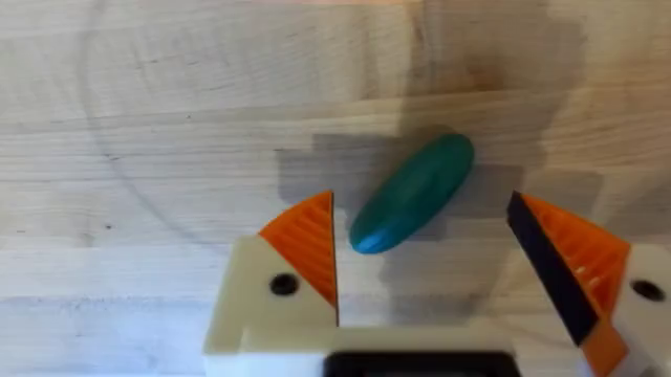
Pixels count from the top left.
**To pick up the teal vegetable at pixel (411, 197), how wide is it across?
A) 3 centimetres
B) 23 centimetres
C) 12 centimetres
D) 6 centimetres**
A

**What's the real length of the teal vegetable at pixel (411, 197), longest dimension?
A) 3 centimetres
B) 5 centimetres
C) 9 centimetres**
C

